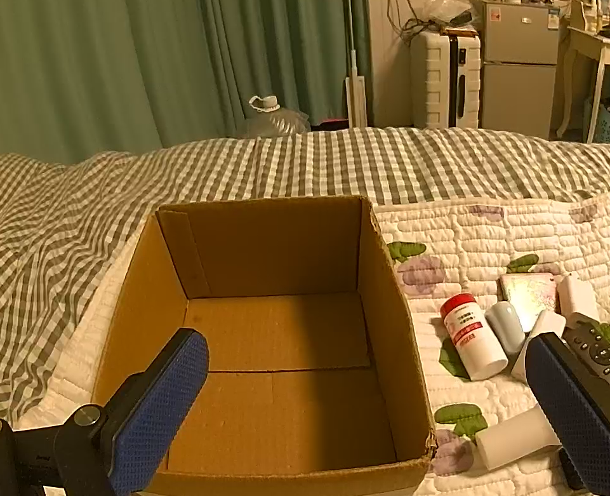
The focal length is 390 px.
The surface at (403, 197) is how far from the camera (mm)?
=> 430
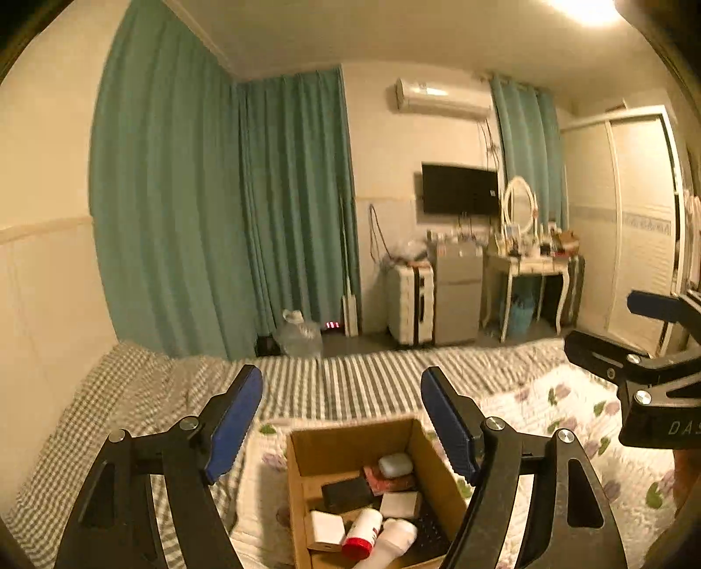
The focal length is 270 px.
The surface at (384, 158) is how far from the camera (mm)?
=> 1938
